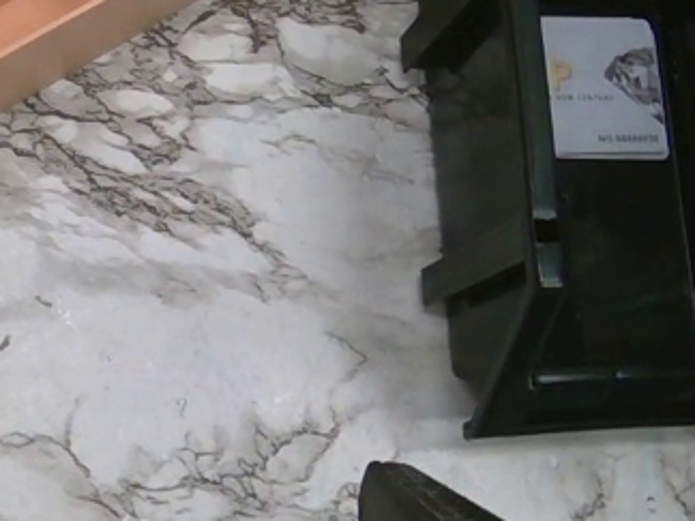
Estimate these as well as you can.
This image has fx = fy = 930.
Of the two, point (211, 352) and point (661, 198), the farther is point (661, 198).
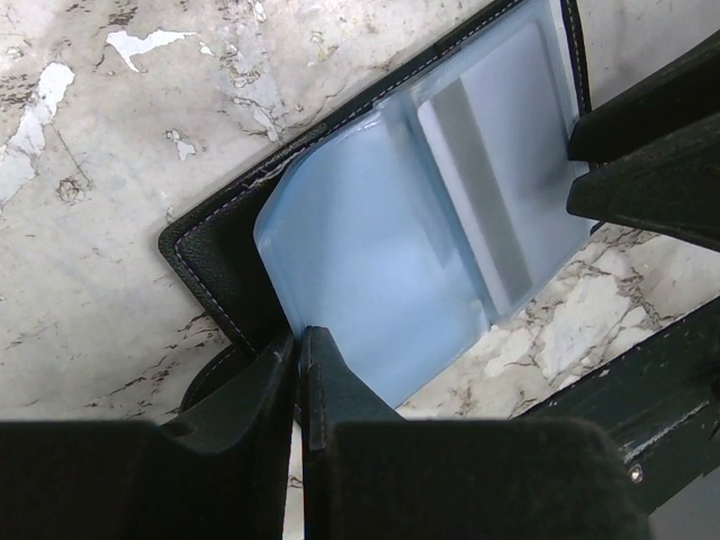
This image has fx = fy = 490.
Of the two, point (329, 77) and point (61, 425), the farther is point (329, 77).
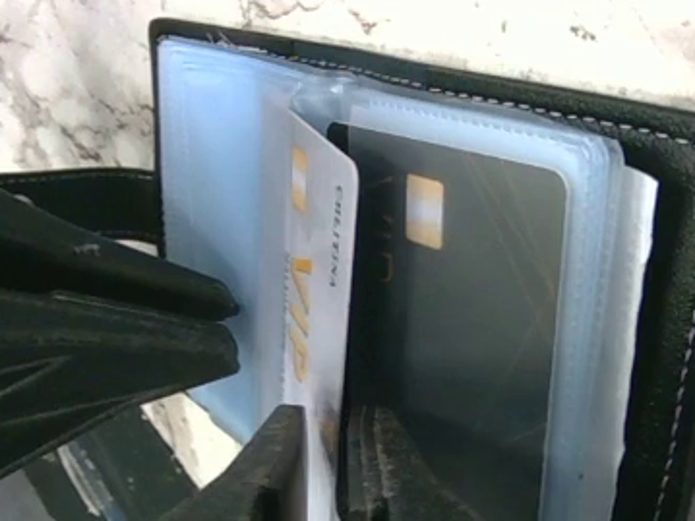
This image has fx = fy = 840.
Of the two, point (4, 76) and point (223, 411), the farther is point (4, 76).
